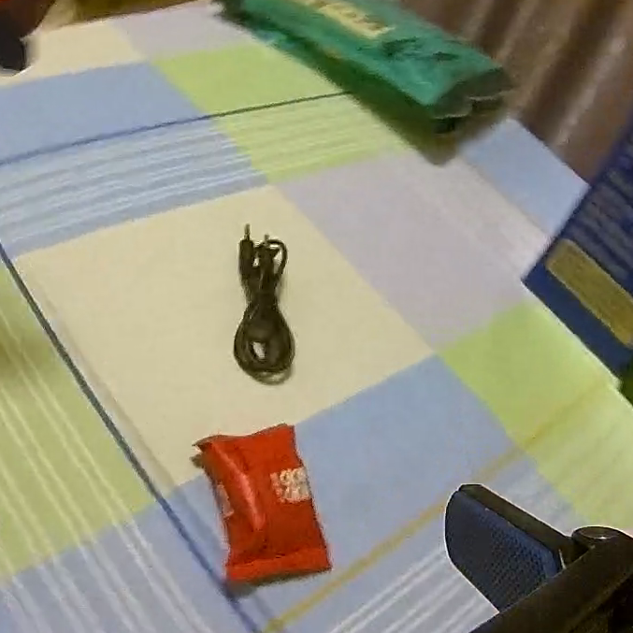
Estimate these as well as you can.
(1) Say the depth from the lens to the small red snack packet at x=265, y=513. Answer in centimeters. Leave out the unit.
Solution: 25.8
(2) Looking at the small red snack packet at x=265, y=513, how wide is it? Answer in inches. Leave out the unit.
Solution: 1.5
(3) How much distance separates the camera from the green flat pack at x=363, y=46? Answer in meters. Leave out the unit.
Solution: 0.486
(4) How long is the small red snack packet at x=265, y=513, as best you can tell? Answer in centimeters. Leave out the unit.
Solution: 6.0
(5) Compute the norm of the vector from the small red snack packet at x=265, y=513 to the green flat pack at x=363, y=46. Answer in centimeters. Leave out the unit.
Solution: 37.1
